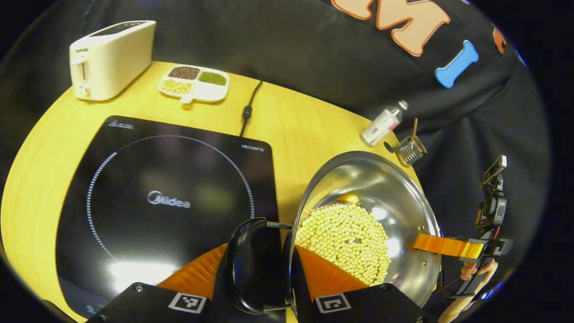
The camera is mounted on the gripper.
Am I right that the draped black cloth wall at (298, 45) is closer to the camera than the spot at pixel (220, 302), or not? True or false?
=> False
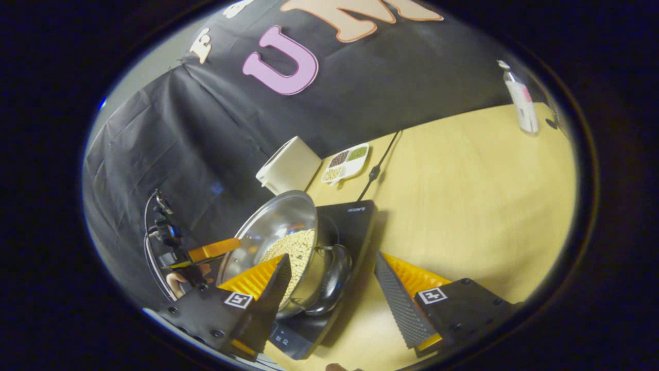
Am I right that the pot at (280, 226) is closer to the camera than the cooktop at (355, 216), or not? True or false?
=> False
